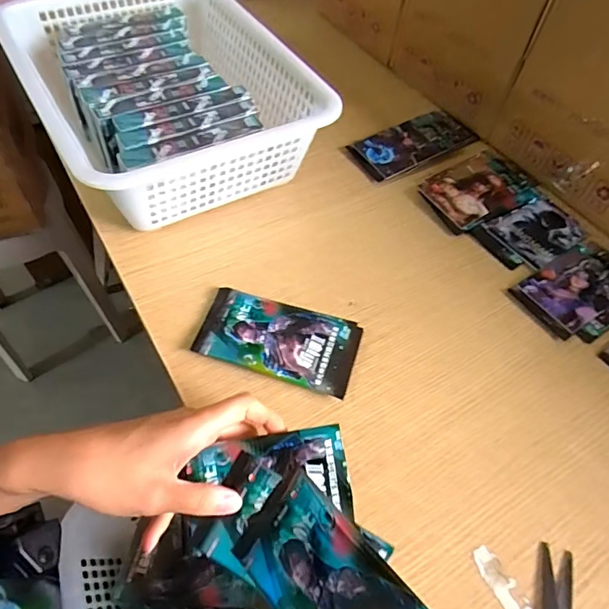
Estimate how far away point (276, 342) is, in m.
0.420
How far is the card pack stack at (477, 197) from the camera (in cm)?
55.8
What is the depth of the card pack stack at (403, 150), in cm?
59.8
